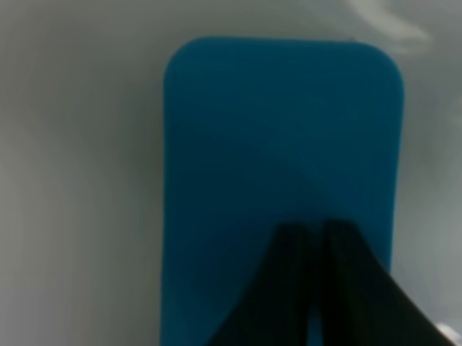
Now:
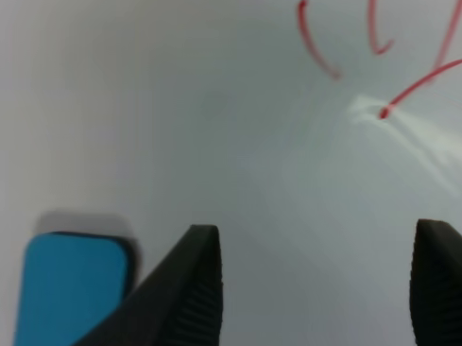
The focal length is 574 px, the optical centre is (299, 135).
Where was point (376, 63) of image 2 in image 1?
out of view
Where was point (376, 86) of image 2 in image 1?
out of view
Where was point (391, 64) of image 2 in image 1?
out of view
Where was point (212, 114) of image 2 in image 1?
out of view
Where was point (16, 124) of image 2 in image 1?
out of view
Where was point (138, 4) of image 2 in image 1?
out of view
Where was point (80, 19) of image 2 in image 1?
out of view
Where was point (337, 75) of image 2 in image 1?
out of view
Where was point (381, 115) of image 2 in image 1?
out of view
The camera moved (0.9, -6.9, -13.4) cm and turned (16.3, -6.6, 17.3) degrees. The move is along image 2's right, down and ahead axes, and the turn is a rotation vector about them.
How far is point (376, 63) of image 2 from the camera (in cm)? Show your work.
Same point in image 1: out of view, so can't triangulate
Depth by eye ≈ 26.1 cm
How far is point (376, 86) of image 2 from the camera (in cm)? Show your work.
Same point in image 1: out of view, so can't triangulate
Depth by eye ≈ 26.0 cm
